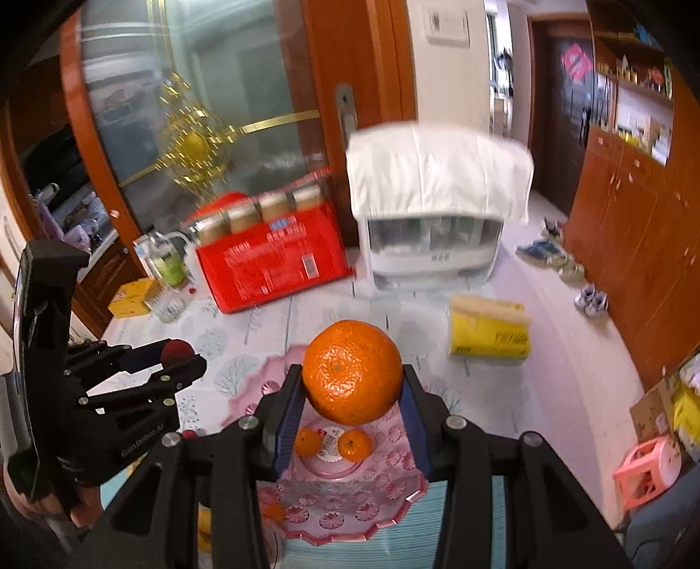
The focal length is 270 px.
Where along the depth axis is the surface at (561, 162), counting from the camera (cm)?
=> 181.4cm
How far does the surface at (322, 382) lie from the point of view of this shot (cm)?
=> 10.0cm
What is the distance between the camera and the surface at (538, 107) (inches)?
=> 66.5in
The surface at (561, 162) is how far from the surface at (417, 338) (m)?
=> 2.861m
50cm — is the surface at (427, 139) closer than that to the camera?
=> yes
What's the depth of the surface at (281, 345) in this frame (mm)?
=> 472mm
